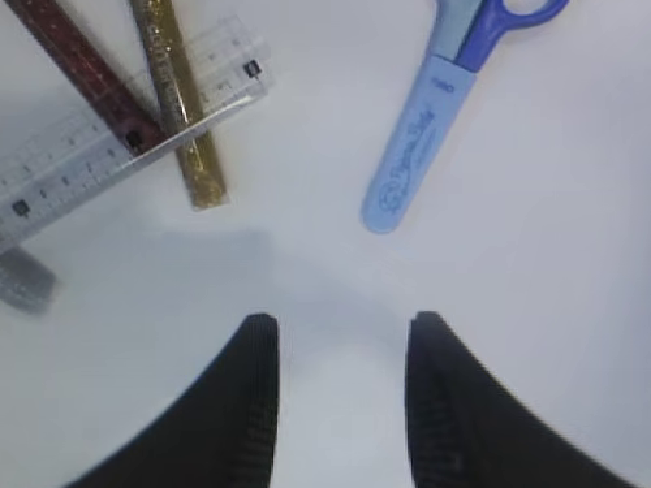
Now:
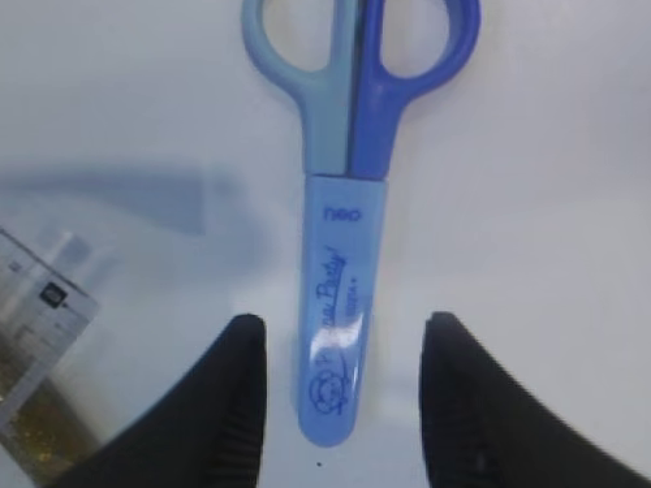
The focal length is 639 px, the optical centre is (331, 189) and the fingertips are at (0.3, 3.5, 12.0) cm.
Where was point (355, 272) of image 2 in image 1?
[437, 125]
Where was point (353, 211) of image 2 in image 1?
[450, 86]
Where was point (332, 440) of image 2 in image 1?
[381, 229]
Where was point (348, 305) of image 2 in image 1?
[425, 145]
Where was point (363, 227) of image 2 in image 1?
[452, 98]
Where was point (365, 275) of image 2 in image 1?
[442, 130]
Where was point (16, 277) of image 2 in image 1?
[233, 49]
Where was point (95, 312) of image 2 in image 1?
[272, 89]
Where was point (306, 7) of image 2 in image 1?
out of view
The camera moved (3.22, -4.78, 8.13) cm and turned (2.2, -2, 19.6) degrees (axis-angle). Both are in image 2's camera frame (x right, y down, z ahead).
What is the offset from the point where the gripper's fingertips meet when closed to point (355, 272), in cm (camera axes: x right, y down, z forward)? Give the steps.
Same point in image 1: (437, 125)
Lens distortion: small
Corrected for the turn = (437, 125) rotated by (-2.2, 2, -19.6) degrees = (436, 113)
Disparity in y = 113 - 272 = -159 px
Pixels from centre = 113 - 189 = -76 px
Depth = (focal length * move down - pixels from centre * move ahead) / disparity = (639 * (-4.78) - (-76) * 8.13) / (-159) = (-3054.42 - (-617.88)) / (-159) = -2436.54 / (-159) = 15.3 cm
Right of the camera = (x - centre x) * depth / focal length = (355 - 331) * 15.3 / 639 = 0.6 cm
Down from the camera = (y - centre y) * depth / focal length = (272 - 189) * 15.3 / 639 = 2.0 cm
From the fingertips = (right, down, depth) - fingertips = (0.6, 2.0, 15.3) - (0.3, 3.5, 12.0) = (0.3, -1.5, 3.3) cm
Would the fingertips close on that exact spot? no
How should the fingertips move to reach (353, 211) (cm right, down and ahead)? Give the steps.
Same point in image 1: (450, 86)
Lens distortion: small
Corrected for the turn = (450, 86) rotated by (-2.2, 2, -19.6) degrees = (435, 72)
Disparity in y = 72 - 211 = -139 px
Pixels from centre = 72 - 189 = -117 px
Depth = (focal length * move down - pixels from centre * move ahead) / disparity = (639 * (-4.78) - (-117) * 8.13) / (-139) = (-3054.42 - (-951.21)) / (-139) = -2103.21 / (-139) = 15.1 cm
Right of the camera = (x - centre x) * depth / focal length = (353 - 331) * 15.1 / 639 = 0.5 cm
Down from the camera = (y - centre y) * depth / focal length = (211 - 189) * 15.1 / 639 = 0.5 cm
From the fingertips = (right, down, depth) - fingertips = (0.5, 0.5, 15.1) - (0.3, 3.5, 12.0) = (0.2, -3.0, 3.1) cm
Would the fingertips close on that exact spot? no
